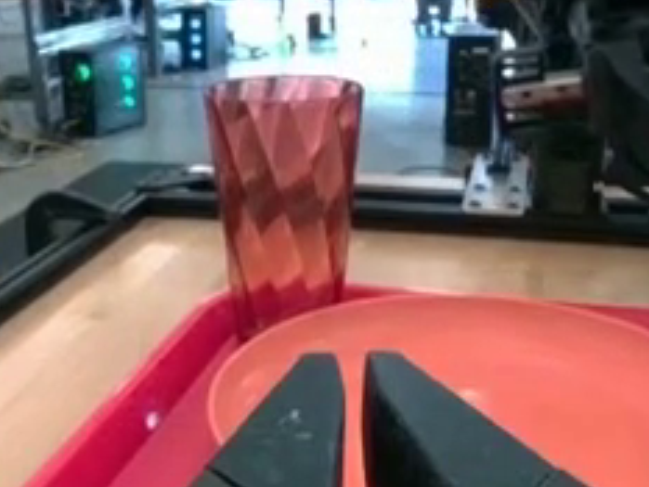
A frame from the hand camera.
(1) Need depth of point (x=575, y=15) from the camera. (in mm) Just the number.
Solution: 634
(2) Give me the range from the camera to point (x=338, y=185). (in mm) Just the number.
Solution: 514
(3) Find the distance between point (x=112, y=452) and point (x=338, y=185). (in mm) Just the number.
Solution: 192
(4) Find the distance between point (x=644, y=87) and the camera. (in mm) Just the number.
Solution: 523
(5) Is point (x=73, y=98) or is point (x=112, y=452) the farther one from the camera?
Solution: point (x=73, y=98)
